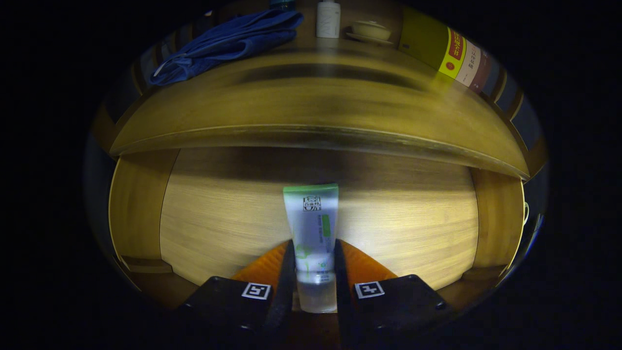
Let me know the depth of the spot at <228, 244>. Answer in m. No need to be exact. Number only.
0.16
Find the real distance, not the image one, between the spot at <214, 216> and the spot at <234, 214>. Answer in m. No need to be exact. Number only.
0.03
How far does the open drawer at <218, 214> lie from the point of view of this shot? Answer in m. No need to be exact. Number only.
0.17
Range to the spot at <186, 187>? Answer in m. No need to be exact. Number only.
0.19
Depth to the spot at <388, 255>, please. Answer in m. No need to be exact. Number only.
0.15
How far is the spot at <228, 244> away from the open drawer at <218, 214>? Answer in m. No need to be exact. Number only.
0.04
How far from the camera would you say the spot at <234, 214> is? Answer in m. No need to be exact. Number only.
0.17
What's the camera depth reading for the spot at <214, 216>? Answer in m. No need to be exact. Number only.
0.17
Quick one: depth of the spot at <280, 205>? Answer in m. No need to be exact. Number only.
0.17
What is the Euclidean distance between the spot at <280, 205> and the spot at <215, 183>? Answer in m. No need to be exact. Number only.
0.10
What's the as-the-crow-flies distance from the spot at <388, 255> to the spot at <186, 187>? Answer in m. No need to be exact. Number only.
0.29
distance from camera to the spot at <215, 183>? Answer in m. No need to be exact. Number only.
0.19
